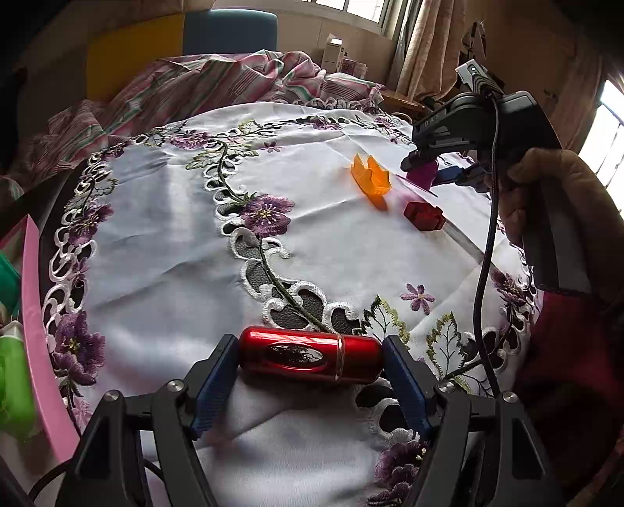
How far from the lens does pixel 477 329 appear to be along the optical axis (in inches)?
5.97

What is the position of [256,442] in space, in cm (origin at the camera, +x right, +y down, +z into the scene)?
(-2.7, 8.5, 9.6)

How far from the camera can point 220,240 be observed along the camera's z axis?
17.7cm

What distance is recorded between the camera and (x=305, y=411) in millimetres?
112

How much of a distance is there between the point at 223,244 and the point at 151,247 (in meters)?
0.062

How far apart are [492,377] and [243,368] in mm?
176

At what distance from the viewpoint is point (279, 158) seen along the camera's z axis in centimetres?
28.0

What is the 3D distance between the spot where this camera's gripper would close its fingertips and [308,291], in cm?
4.0

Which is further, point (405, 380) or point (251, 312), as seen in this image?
point (251, 312)

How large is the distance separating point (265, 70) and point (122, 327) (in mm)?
648

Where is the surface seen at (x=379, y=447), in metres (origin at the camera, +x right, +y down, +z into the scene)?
(0.038, 0.096, 0.103)

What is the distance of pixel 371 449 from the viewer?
0.102 meters

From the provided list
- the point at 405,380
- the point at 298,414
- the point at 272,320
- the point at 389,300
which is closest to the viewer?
the point at 405,380

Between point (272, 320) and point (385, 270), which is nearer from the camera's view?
point (272, 320)

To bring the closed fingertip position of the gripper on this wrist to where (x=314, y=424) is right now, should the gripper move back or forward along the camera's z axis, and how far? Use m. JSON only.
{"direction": "back", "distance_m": 0.022}

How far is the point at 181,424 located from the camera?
0.053 m

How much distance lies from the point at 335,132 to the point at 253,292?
0.327 m

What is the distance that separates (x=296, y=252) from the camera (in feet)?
0.608

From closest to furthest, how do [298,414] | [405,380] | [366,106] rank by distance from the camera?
[405,380]
[298,414]
[366,106]

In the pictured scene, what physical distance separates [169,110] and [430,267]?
2.082ft

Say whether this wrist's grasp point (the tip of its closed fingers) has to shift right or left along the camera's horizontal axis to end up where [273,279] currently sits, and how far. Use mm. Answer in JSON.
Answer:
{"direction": "left", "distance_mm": 25}

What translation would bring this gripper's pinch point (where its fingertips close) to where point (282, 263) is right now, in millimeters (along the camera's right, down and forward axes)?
(-20, -42, 45)

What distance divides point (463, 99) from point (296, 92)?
0.447 m

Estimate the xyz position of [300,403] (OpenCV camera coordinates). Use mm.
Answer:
(-5, 69, 114)

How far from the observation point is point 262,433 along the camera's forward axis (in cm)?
10.0

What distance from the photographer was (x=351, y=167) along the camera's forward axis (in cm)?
28.2

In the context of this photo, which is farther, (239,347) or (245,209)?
(245,209)
